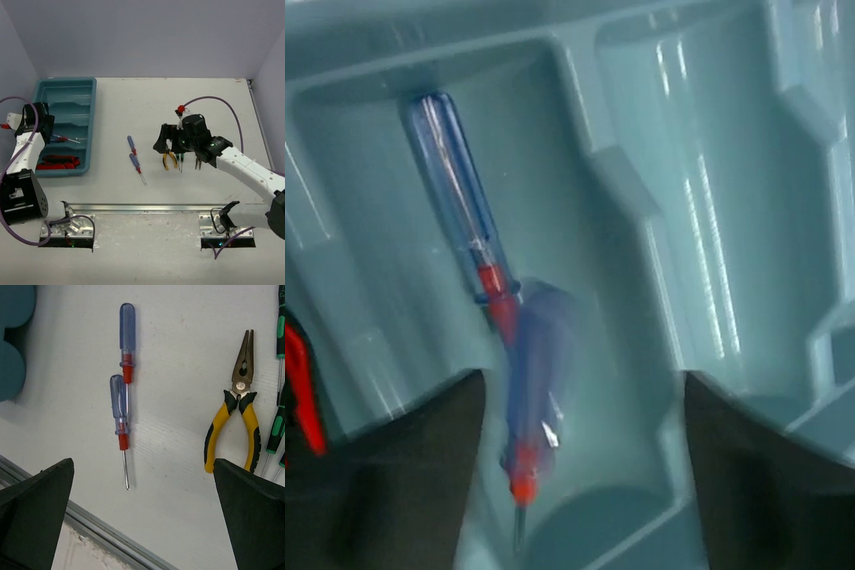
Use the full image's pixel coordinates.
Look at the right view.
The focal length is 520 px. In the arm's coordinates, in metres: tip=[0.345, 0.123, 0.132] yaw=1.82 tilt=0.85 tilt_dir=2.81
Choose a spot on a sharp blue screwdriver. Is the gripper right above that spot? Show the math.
Sharp blue screwdriver: pixel (456, 171)
Spot straight below the gripper: (458, 313)
Error right in the image ≈ 0.000 m
Error up in the image ≈ 0.066 m
Image right, in the arm's axes = (cos(yaw), sin(yaw)) = (cos(1.82), sin(1.82)) = (-0.247, 0.969)
Image up, in the arm's axes = (-sin(yaw), cos(yaw)) = (-0.969, -0.247)
Move = error right × image right + error up × image up = 0.000 × (-0.247, 0.969) + 0.066 × (-0.969, -0.247) = (-0.064, -0.016) m
Goal = tip + move = (0.345, 0.123) + (-0.064, -0.016) = (0.281, 0.107) m
Length of the move = √((-0.064)² + (-0.016)²) = 0.066 m
Lined up (within 0.02 m)? 0.066 ≥ 0.02, so no
